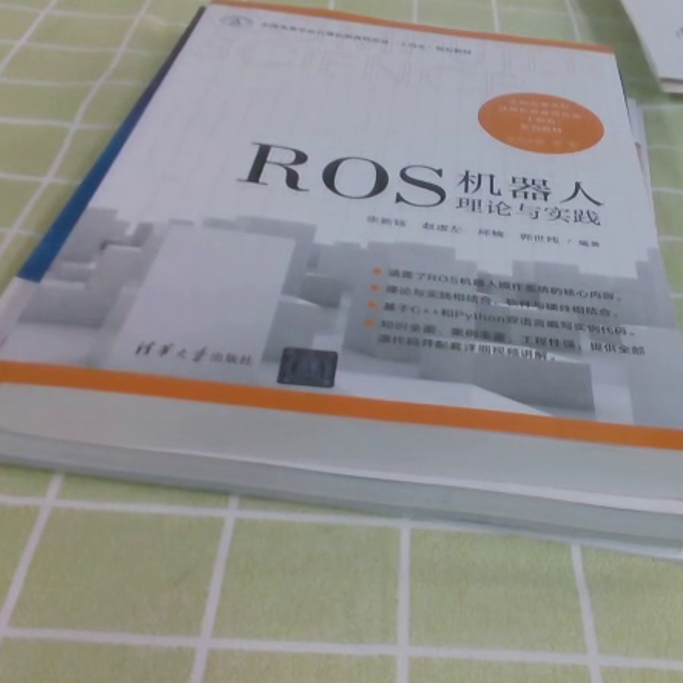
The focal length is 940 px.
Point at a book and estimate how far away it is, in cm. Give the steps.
Position in the image: (346, 273)
Edge pixels: (55, 220), (672, 307)
Apparent span = √((672 - 55)² + (307 - 220)²) = 623 px
Actual span ≈ 20.4 cm
Distance = focal length × actual span / apparent span = 940 × 20.4 / 623 = 30.8 cm
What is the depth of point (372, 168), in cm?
34.1
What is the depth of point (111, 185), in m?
0.324
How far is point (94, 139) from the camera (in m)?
0.406
